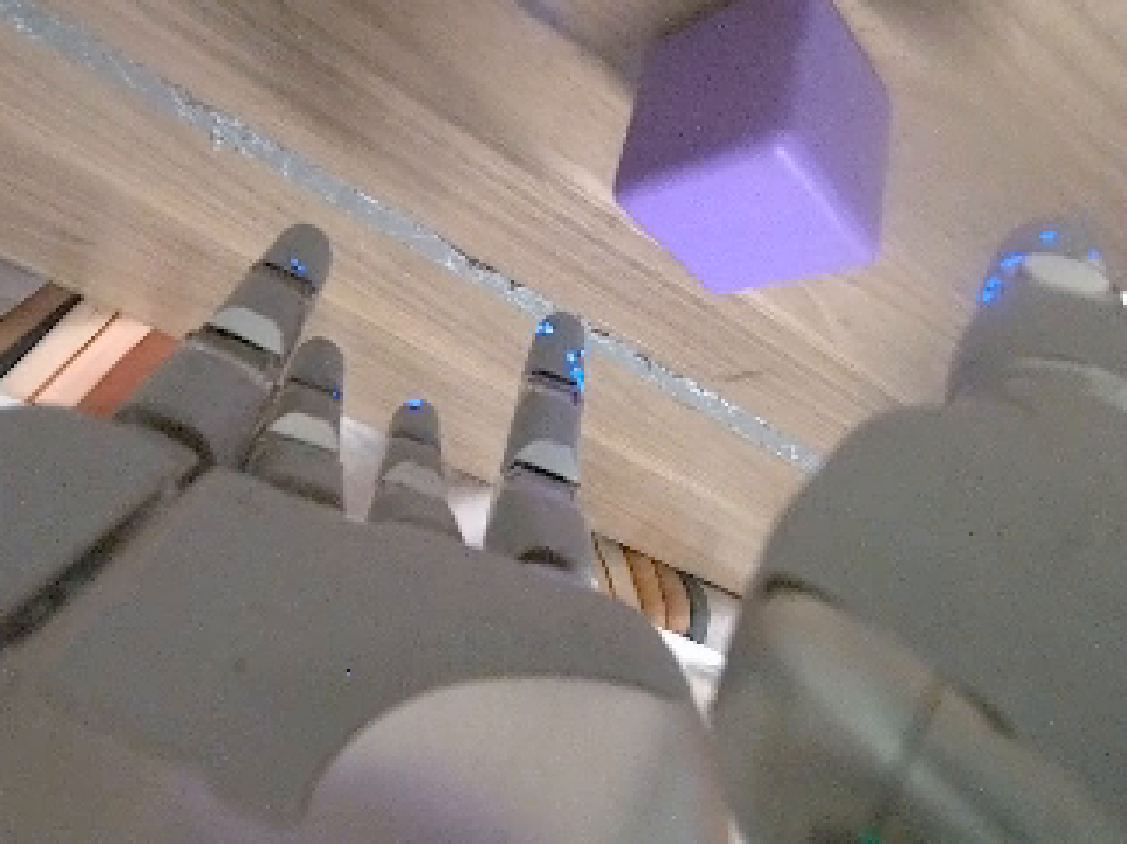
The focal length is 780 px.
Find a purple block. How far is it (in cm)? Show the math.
Location: (750, 180)
Edge pixels: (690, 23), (815, 273)
Size in pixels = √((815 − 690)² + (273 − 23)²) = 280 px
Physical size ≈ 5.5 cm
Distance from the camera = focal length × physical size / size in pixels = 780 × 5.5 / 280 = 15.3 cm
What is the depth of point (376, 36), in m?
0.20
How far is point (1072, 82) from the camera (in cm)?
15.8
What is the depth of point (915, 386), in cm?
27.9
